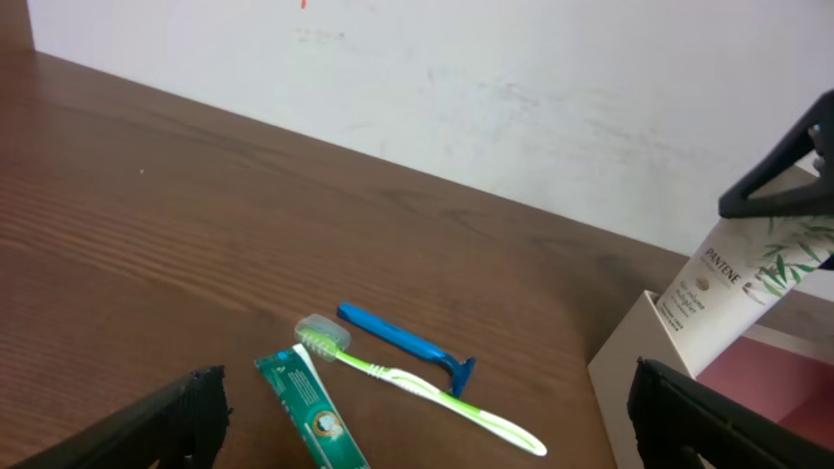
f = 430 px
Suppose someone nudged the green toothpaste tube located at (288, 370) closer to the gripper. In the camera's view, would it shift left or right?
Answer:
right
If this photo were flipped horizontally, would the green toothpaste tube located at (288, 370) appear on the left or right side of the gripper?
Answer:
right
